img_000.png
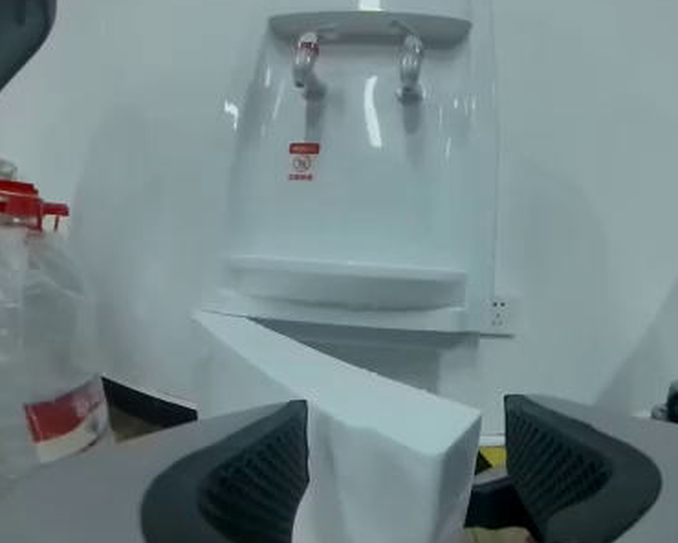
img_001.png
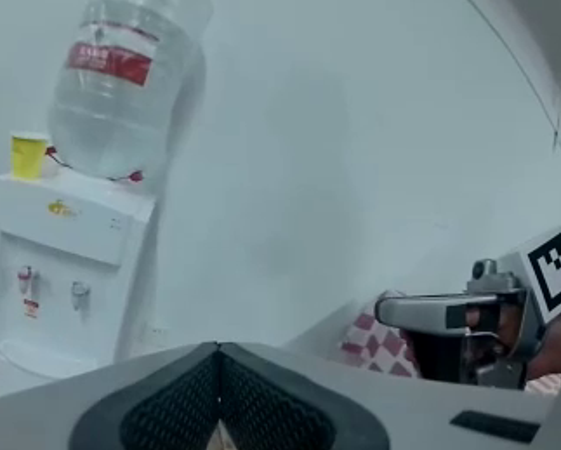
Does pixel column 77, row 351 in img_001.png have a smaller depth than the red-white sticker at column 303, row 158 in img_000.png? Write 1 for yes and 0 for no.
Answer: 0
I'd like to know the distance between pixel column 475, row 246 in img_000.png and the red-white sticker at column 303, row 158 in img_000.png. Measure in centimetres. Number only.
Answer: 20.2
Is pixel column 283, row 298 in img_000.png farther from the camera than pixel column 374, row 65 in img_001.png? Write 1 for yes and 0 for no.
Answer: 0
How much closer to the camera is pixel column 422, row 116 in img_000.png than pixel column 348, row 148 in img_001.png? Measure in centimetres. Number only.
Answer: 59.0
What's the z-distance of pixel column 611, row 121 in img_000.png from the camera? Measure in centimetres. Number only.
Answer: 40.8
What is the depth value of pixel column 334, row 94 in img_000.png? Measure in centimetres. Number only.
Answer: 28.8
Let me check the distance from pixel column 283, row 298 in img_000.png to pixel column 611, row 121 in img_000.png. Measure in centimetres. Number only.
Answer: 80.1
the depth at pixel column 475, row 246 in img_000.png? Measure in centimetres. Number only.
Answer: 23.2
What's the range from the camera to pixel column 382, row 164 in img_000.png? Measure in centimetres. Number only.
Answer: 27.7
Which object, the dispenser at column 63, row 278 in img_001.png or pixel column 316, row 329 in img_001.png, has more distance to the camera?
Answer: pixel column 316, row 329 in img_001.png
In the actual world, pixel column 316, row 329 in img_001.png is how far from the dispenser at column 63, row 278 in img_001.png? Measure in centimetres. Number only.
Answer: 88.5
